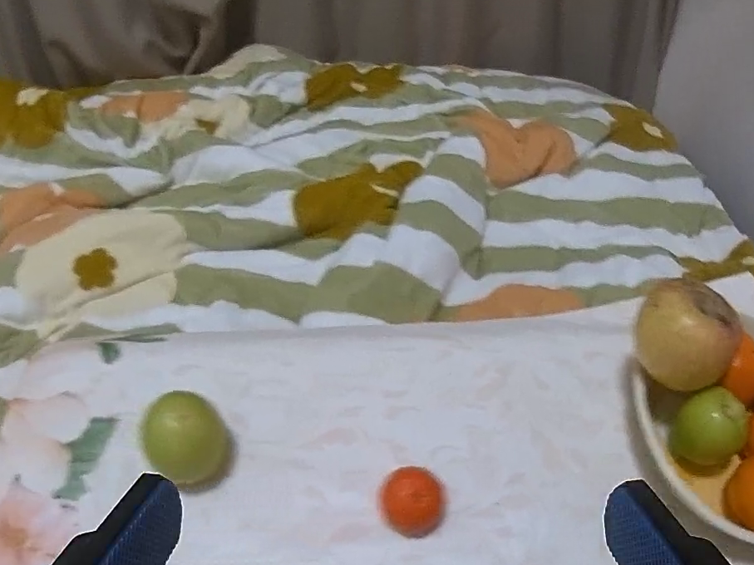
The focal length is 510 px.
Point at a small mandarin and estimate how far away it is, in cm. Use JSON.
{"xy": [412, 500], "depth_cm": 25.8}
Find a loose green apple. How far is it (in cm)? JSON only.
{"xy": [183, 437], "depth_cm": 26.0}
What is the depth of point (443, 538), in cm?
27.1
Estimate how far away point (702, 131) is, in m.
1.007
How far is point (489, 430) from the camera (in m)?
0.317
